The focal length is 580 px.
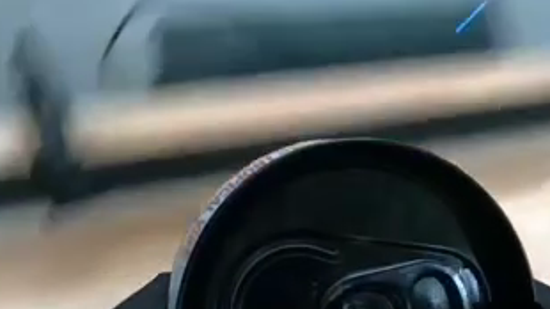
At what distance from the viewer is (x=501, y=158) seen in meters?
0.32

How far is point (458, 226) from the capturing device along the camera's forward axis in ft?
0.29

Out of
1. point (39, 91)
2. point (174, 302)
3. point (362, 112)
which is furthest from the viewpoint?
point (362, 112)

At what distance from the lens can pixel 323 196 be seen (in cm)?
8.8

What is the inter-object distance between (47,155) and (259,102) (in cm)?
10.2

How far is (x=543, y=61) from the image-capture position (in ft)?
1.07

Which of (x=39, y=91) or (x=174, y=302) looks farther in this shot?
(x=39, y=91)

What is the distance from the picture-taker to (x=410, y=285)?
8.7 cm

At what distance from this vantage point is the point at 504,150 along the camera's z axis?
1.050 ft

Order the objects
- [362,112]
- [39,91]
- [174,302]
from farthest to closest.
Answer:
1. [362,112]
2. [39,91]
3. [174,302]

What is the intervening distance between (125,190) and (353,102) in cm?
12.1

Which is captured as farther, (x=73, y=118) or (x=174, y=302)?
(x=73, y=118)

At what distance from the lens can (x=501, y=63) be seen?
32.5 centimetres

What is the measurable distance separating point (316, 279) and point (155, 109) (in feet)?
0.67

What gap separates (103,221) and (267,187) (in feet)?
0.65

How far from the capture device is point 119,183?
0.867ft

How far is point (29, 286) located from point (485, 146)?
0.24 meters

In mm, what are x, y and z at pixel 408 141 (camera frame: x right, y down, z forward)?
(70, -7, 302)

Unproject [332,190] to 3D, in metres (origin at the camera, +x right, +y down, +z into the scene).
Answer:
(0.009, 0.006, 0.089)

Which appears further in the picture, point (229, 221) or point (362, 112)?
point (362, 112)

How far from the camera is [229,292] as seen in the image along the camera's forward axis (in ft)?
0.28

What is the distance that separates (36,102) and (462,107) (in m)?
0.21

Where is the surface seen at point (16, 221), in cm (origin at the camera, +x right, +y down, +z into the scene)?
(-11.6, 3.0, 25.9)
